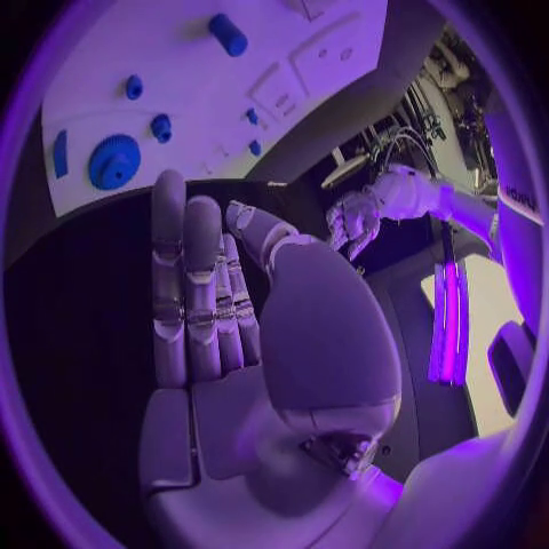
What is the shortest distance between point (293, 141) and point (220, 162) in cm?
21.0

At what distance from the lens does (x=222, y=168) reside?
0.28 m

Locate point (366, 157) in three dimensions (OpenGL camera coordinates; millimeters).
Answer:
(950, 922, -1195)

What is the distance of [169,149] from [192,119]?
0.04 meters

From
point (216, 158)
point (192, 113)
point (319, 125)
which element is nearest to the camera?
point (192, 113)

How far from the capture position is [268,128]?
0.24 metres

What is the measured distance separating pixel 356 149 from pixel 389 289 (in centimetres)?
187.5

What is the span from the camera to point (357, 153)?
1275 millimetres

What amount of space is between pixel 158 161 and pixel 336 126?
0.47m

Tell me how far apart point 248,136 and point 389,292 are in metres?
2.78

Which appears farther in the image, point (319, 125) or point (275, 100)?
point (319, 125)

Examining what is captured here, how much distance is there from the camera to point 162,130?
0.10 meters

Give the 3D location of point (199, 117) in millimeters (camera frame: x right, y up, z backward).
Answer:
(-88, 154, -141)

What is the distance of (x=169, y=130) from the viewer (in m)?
0.11

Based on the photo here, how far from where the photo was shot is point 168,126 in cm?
10.8

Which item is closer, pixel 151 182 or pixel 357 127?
pixel 151 182

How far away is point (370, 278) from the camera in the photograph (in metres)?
2.46

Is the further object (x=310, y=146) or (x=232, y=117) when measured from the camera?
(x=310, y=146)

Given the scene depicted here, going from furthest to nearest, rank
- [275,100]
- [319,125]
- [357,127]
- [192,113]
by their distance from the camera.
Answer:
[357,127] > [319,125] > [275,100] > [192,113]

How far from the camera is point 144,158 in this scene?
0.436 feet

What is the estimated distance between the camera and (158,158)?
151 mm

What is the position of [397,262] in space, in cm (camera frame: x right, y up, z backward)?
(225.0, 15.3, -220.2)

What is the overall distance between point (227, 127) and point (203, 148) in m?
0.04
